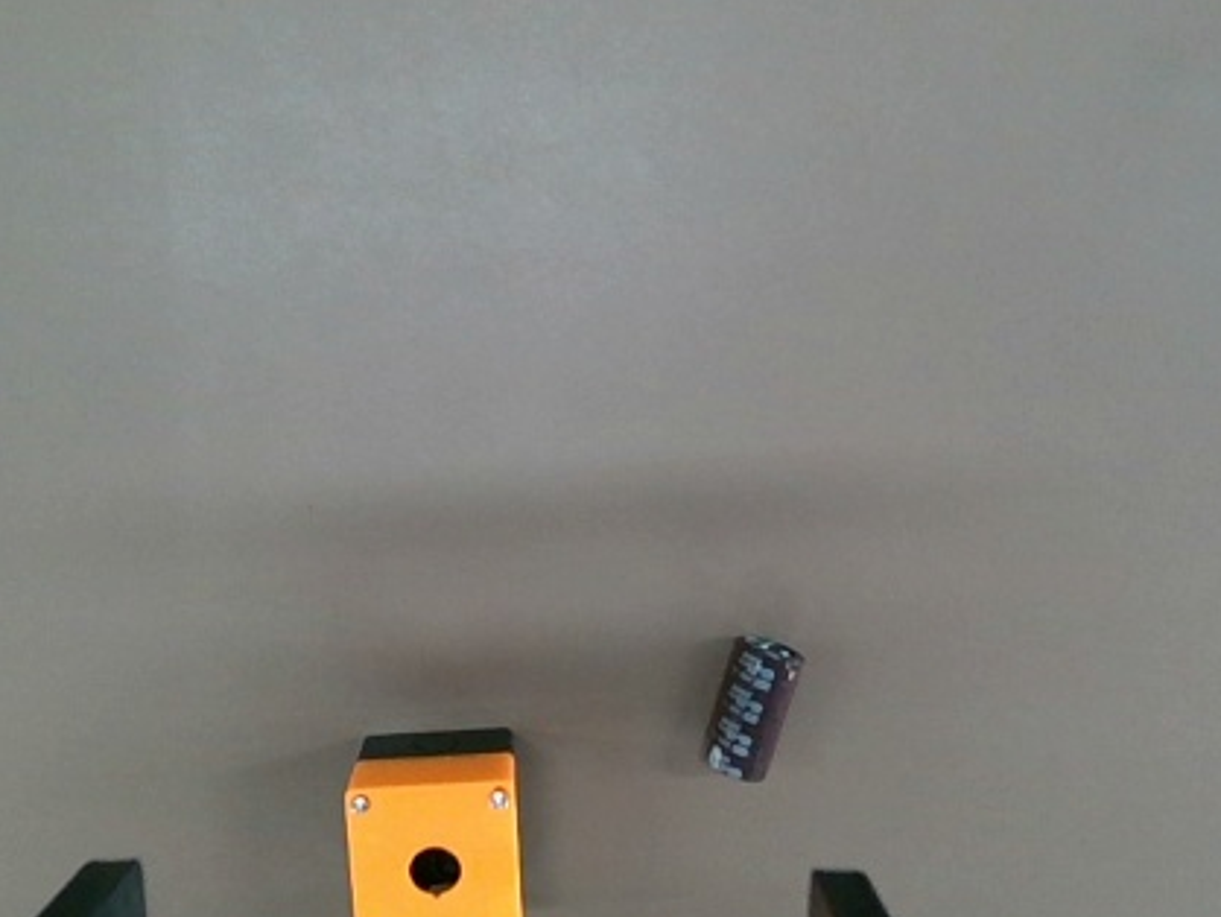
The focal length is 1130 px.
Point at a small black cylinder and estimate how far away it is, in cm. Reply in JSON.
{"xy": [755, 702], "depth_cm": 51.4}
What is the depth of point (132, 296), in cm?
49.0
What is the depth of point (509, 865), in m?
0.486
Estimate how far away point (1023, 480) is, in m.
0.527
